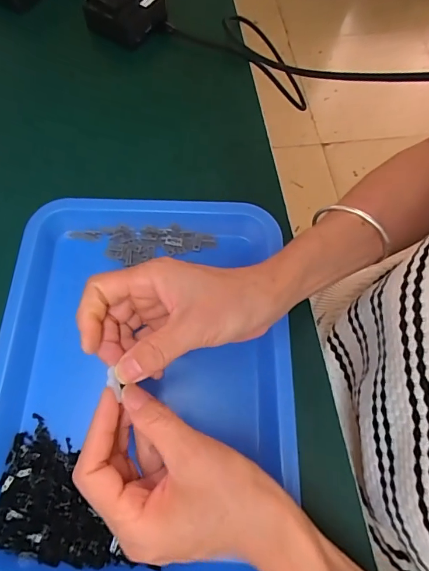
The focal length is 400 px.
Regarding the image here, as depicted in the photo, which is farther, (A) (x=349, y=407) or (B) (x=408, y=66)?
(B) (x=408, y=66)

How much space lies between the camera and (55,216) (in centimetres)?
34.1

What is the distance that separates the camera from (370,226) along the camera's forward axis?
0.31 metres

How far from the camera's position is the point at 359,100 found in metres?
1.29

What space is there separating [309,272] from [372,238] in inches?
2.66

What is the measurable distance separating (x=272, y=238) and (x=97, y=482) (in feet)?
0.76

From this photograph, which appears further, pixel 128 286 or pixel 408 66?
pixel 408 66

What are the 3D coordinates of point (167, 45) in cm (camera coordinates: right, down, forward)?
(-5.6, -28.8, 44.1)

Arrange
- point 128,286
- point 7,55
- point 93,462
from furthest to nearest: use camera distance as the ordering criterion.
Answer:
point 7,55
point 128,286
point 93,462

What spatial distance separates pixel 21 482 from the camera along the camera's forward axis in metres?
0.29

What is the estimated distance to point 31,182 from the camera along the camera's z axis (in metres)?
0.52

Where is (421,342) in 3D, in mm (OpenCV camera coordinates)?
(120, 31, 256)

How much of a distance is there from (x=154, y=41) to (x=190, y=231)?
259mm

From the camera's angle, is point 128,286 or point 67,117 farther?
point 67,117

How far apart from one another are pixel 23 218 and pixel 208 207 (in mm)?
329

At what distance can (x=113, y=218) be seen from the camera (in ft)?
1.16

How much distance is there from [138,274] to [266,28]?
4.804 feet

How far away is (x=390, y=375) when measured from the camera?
282mm

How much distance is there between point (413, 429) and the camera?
0.26 m

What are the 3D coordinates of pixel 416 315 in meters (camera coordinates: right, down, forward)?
(0.120, 0.016, 0.260)

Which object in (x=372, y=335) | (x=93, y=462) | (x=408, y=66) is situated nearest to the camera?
(x=93, y=462)

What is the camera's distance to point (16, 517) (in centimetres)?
28.5

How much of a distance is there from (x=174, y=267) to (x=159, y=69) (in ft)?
1.06
